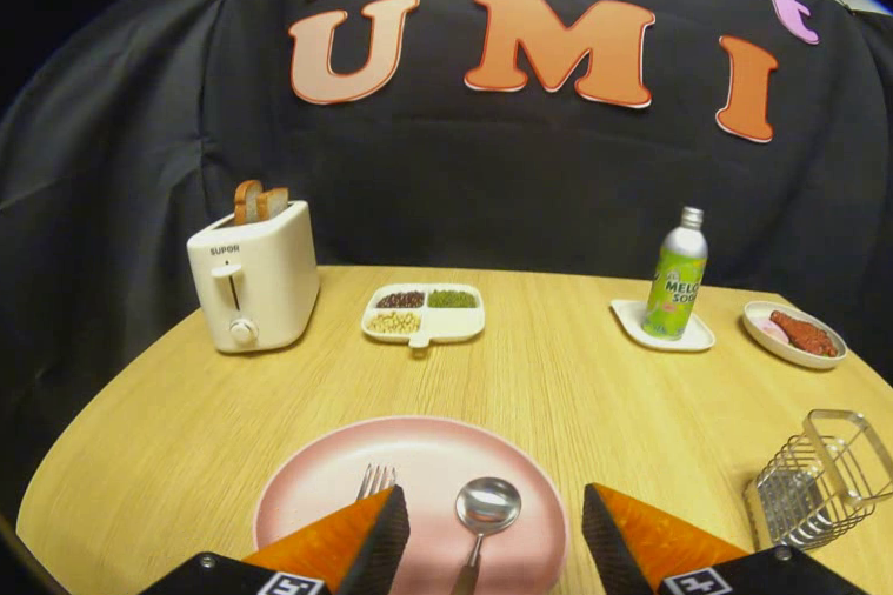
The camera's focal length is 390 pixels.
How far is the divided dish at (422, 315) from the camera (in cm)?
51.5
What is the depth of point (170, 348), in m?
0.401
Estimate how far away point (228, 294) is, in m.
0.358
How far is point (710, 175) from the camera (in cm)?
65.4
